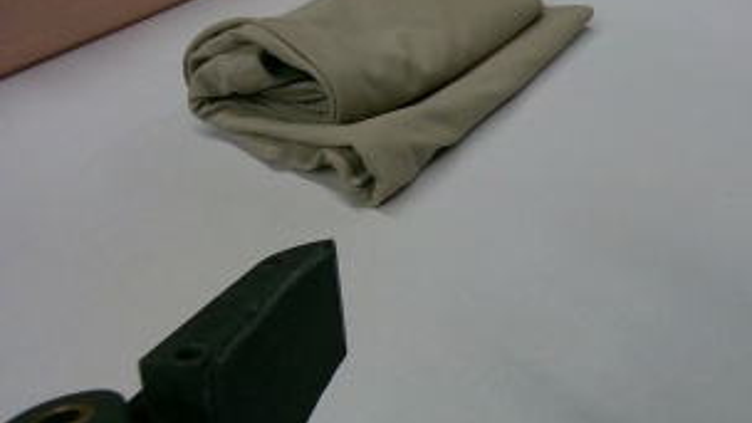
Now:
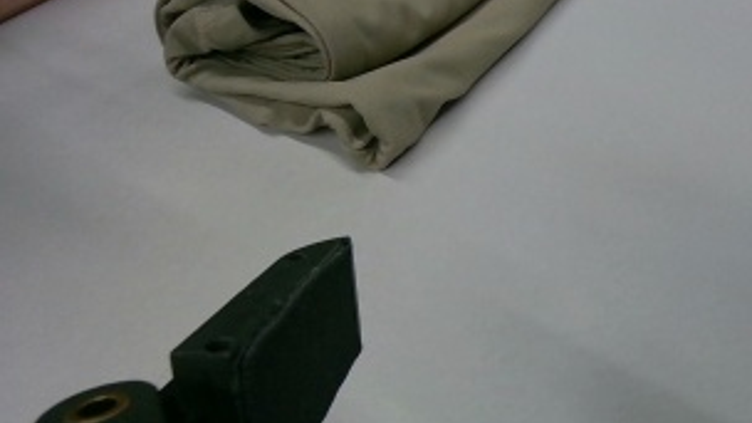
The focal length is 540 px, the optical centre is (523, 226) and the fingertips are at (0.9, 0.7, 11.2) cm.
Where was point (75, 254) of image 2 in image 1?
[85, 271]
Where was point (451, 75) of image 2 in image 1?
[446, 124]
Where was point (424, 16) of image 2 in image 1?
[425, 71]
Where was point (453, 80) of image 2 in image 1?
[448, 129]
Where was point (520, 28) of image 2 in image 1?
[513, 86]
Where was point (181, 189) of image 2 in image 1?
[190, 216]
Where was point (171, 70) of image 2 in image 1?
[193, 109]
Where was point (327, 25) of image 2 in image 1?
[336, 75]
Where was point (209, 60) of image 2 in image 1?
[228, 101]
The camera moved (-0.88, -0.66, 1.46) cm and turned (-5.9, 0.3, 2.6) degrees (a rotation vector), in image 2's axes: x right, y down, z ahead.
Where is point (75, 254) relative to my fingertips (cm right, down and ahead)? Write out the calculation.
In image 1: (85, 271)
Lens distortion: small
With the camera's turn undone = (85, 271) rotated by (5.9, -0.3, -2.6) degrees = (84, 235)
Disparity in y = 235 - 254 = -19 px
Pixels from centre = 235 - 226 = 9 px
Depth = (focal length × move down - pixels from centre × move ahead) / disparity = (540 × (-0.66) - 9 × 1.46) / (-19) = (-356.4 - 13.14) / (-19) = -369.54 / (-19) = 19.4 cm
Right of the camera ≈ -16.3 cm
Down from the camera ≈ 1.0 cm
Offset = (right, down, depth) - fingertips = (-16.3, 1.0, 19.4) - (0.9, 0.7, 11.2) = (-17.2, 0.3, 8.2) cm
Between the fingers? no
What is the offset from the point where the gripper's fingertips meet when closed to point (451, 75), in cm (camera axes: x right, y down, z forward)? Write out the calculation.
In image 1: (446, 124)
Lens distortion: small
With the camera's turn undone = (446, 124) rotated by (5.9, -0.3, -2.6) degrees = (435, 69)
Disparity in x = 435 - 451 = -16 px
Pixels from centre = 435 - 523 = -88 px
Depth = (focal length × move right - pixels from centre × move ahead) / disparity = (540 × (-0.88) - (-88) × 1.46) / (-16) = (-475.2 - (-128.48)) / (-16) = -346.72 / (-16) = 21.7 cm
Right of the camera = (x - centre x) × depth / focal length = (451 - 523) × 21.7 / 540 = -2.9 cm
Down from the camera = (y - centre y) × depth / focal length = (75 - 226) × 21.7 / 540 = -6.1 cm
Offset = (right, down, depth) - fingertips = (-2.9, -6.1, 21.7) - (0.9, 0.7, 11.2) = (-3.8, -6.8, 10.5) cm
Between the fingers? no
